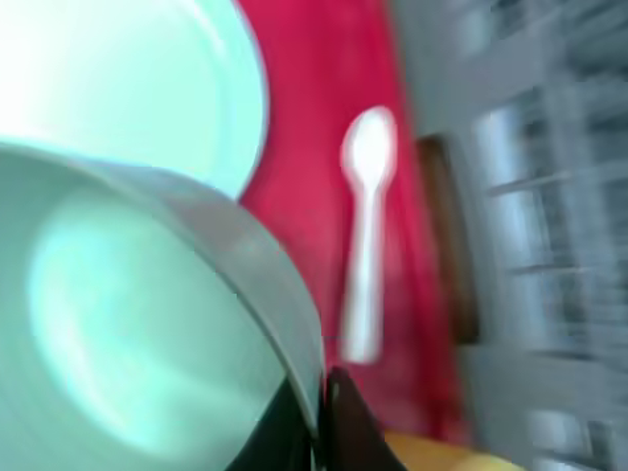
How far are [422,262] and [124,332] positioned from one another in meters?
0.20

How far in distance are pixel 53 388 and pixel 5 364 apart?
15 millimetres

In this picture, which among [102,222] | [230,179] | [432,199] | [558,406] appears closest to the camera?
[102,222]

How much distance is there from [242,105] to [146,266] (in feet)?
0.44

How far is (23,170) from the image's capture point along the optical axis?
10.8cm

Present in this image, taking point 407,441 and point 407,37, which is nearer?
point 407,441

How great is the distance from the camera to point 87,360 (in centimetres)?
13.7

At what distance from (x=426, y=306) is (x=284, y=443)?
23.8cm

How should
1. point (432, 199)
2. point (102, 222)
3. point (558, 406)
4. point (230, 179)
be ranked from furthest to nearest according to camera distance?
point (432, 199)
point (558, 406)
point (230, 179)
point (102, 222)

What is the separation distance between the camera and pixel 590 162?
28.7 centimetres

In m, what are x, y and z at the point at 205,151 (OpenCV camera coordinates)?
(-0.059, -0.045, 0.234)

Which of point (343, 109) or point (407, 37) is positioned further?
point (407, 37)

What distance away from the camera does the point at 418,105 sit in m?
0.31

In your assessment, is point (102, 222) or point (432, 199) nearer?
point (102, 222)

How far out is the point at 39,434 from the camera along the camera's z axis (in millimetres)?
128

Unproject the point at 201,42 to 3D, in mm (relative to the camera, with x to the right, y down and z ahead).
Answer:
(-61, -105, 234)

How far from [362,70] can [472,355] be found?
0.21 metres

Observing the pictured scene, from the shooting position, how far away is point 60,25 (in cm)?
20.9

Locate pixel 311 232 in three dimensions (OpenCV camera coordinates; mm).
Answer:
(-2, -2, 261)

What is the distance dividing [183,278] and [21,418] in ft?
0.21

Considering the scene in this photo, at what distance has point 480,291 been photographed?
0.29 m

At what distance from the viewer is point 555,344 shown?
0.838 ft

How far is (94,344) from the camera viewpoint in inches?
5.39
